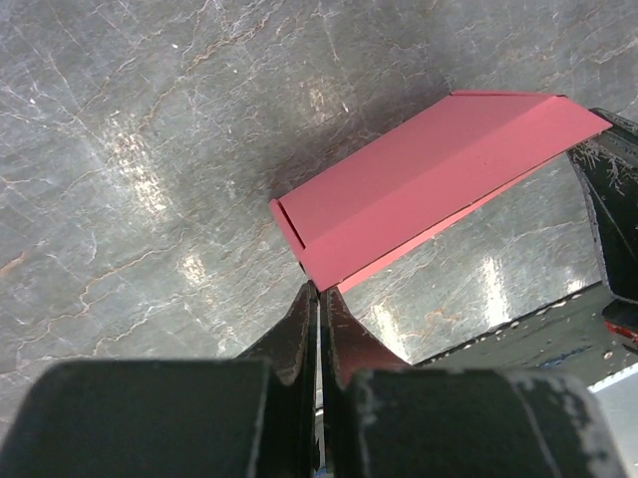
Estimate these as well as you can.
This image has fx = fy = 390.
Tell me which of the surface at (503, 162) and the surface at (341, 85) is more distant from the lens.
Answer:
surface at (341, 85)
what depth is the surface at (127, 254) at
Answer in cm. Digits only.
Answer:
21.3
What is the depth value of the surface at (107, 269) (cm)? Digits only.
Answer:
21.3
